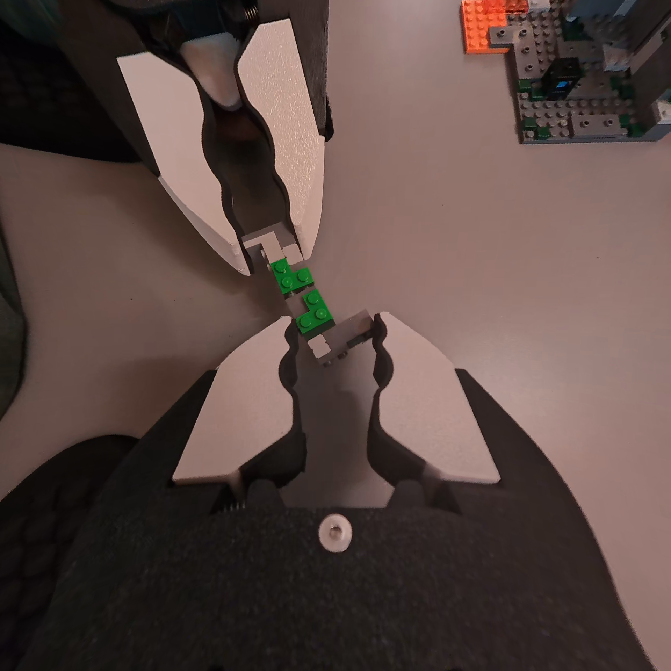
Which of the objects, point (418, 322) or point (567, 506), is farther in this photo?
point (418, 322)

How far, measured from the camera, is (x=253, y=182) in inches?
7.87

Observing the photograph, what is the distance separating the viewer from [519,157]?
0.200m

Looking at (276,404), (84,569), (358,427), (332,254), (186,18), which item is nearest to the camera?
(84,569)

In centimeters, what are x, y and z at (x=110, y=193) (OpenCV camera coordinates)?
(-16.0, -10.1, 20.0)

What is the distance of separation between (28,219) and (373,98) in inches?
10.32

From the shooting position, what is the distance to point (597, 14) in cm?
20.6

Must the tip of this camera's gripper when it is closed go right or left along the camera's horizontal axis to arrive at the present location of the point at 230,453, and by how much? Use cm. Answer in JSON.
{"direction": "left", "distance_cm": 2.5}

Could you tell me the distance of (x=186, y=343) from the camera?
0.180 meters

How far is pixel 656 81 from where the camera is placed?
0.187m

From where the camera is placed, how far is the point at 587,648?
0.125 feet

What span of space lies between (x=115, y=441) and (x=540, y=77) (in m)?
0.371

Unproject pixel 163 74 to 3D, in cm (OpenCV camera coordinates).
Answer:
(-6.9, -10.4, 11.2)

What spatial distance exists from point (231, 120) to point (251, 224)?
2.25 inches

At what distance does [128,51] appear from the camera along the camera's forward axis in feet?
0.356

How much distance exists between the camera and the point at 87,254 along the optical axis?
0.192m

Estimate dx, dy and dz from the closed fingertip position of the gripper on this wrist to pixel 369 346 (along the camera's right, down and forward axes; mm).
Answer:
(21, 16, 34)

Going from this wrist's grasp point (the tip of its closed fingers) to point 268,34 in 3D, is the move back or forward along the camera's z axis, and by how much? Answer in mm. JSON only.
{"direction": "back", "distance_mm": 32}

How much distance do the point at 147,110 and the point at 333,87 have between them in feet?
0.513

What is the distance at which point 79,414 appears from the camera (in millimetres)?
173

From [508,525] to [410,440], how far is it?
2.4 centimetres

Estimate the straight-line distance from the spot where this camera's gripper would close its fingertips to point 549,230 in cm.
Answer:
16.4

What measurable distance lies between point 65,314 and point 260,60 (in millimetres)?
189

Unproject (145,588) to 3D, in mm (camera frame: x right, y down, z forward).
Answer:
(-29, 39, 43)

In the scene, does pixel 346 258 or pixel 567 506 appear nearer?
pixel 567 506

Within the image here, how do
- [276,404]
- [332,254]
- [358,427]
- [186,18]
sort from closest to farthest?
[276,404]
[186,18]
[358,427]
[332,254]

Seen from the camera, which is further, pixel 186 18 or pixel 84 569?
pixel 186 18
